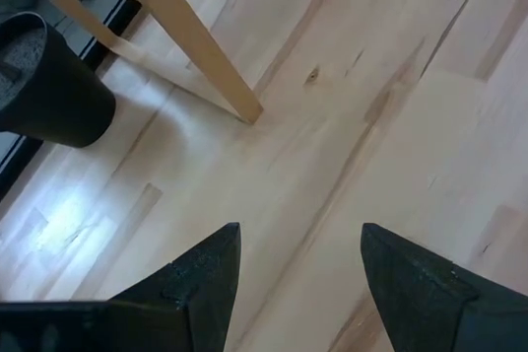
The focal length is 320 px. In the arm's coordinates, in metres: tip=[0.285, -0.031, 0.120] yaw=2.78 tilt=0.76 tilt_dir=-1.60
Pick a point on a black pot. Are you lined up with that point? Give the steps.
Black pot: pixel (58, 111)
Going straight down, the gripper lands at: (343, 270)
Gap right in the picture ≈ -0.254 m
Gap up in the picture ≈ 0.150 m
Picture right, in the arm's axes = (cos(yaw), sin(yaw)) = (cos(2.78), sin(2.78)) = (-0.935, 0.354)
Picture up, in the arm's axes = (-sin(yaw), cos(yaw)) = (-0.354, -0.935)
Move = gap right × picture right + gap up × picture up = -0.254 × (-0.935, 0.354) + 0.150 × (-0.354, -0.935) = (0.184, -0.230) m
Goal = tip + move = (0.285, -0.031) + (0.184, -0.230) = (0.469, -0.261) m
Length of the move = √(0.184² + (-0.230)²) = 0.295 m
Lined up (within 0.02 m)? 0.295 ≥ 0.02, so no
